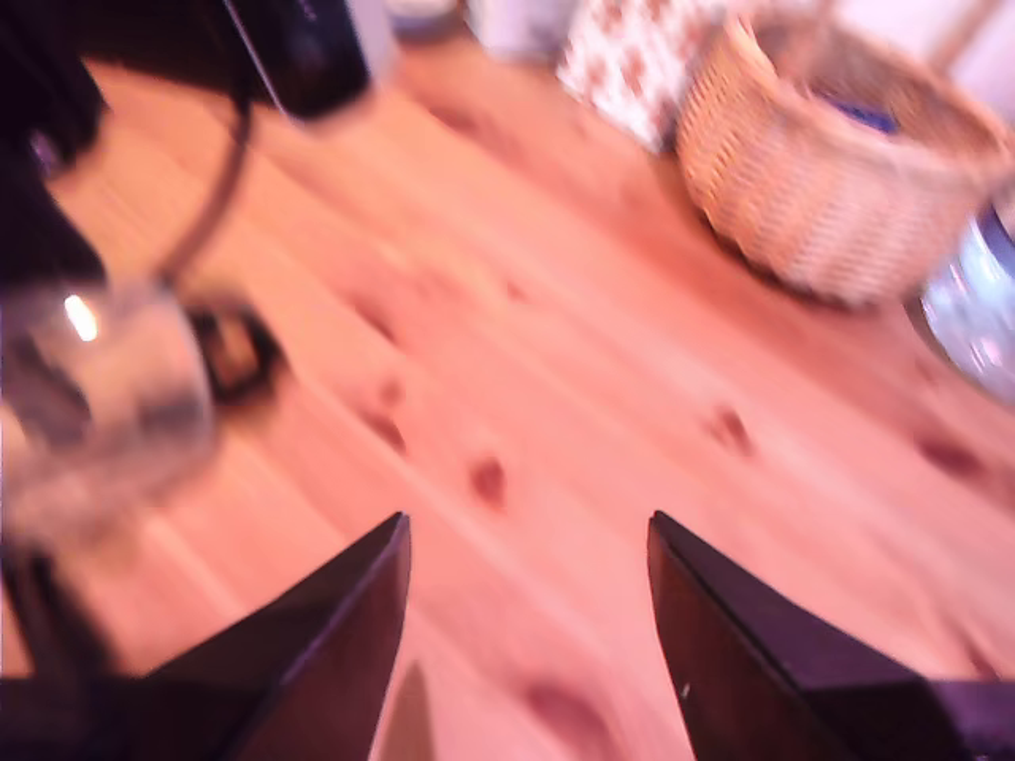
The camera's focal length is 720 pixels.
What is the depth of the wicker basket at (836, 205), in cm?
48.2
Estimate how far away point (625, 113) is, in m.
0.591
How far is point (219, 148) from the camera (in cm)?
45.7
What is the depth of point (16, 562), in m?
0.266
